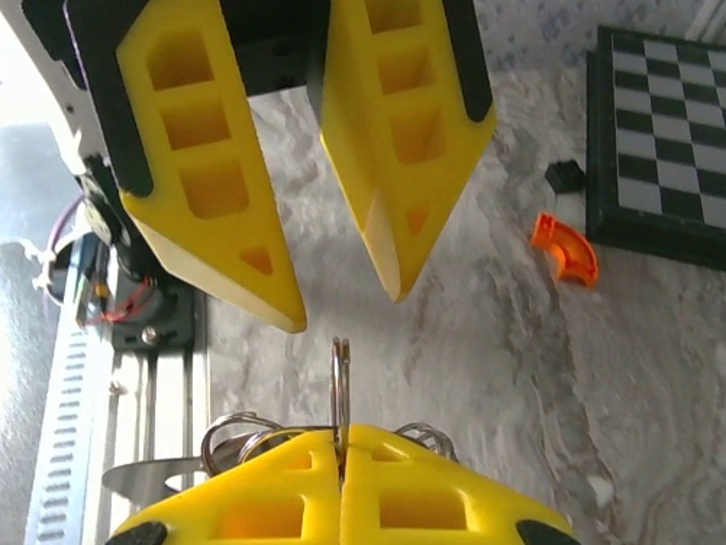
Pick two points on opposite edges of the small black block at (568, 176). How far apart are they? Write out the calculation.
Actual size ≈ 4.0 cm
Opposite edges: (547, 180), (584, 174)
Size in the image = √((584 − 547)² + (180 − 174)²) = 37 px
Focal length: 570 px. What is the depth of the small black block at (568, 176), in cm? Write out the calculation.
Depth = focal length × actual size / size in the image = 570 × 4.0 / 37 = 61.6 cm
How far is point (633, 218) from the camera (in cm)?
54.3
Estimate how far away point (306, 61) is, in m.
0.154
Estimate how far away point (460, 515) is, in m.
0.069
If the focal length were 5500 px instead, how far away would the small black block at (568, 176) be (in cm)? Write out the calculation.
Depth = focal length × actual size / size in the image = 5500 × 4.0 / 37 = 594.6 cm
